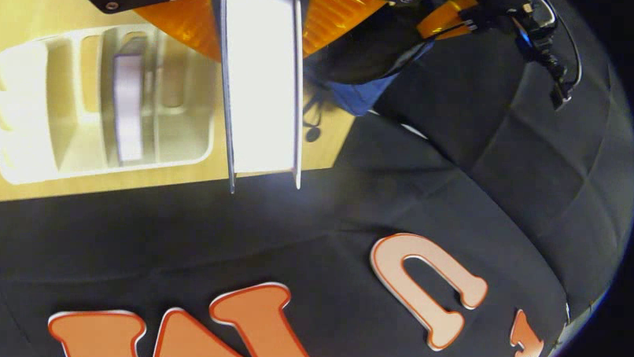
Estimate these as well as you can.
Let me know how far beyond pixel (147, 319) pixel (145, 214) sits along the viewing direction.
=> 7.4 in.
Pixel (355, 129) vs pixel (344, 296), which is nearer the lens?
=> Pixel (344, 296).
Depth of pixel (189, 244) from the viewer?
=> 15.3 in.
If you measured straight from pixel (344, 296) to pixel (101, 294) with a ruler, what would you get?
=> 15.1 in.
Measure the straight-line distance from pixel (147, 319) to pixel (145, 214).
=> 10.4 in.
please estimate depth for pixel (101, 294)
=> 8.8 in.
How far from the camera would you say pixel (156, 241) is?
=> 14.3 in.
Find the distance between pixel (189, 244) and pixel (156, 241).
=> 2.4 in.
